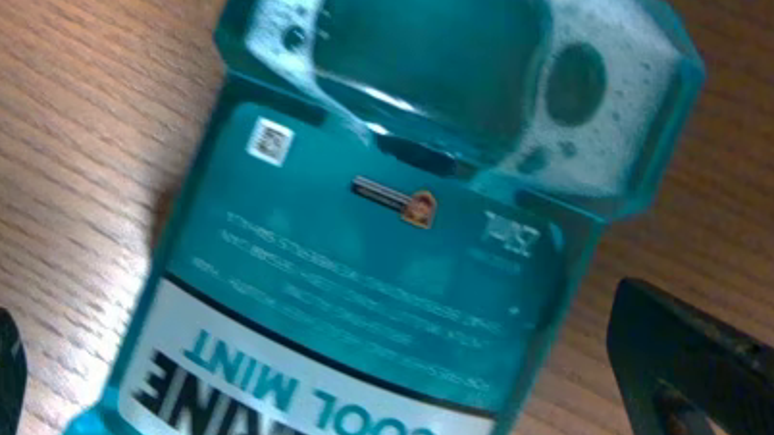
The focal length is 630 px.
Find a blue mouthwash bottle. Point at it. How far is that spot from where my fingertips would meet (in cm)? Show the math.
Where the fingertips would meet: at (297, 355), depth ≈ 9.5 cm
Blue mouthwash bottle: at (464, 77), depth ≈ 9.3 cm
Ahead = object depth − fingertip depth = 9.3 − 9.5 = -0.2 cm
Right of the fingertips ≈ 2.5 cm
Down from the fingertips ≈ -4.2 cm
Straight-line distance = √(ahead² + right² + down²) = √((-0.2)² + 2.5² + (-4.2)²) = 4.9 cm
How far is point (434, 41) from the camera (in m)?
0.093
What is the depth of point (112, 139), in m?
0.133
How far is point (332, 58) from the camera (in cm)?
9.5
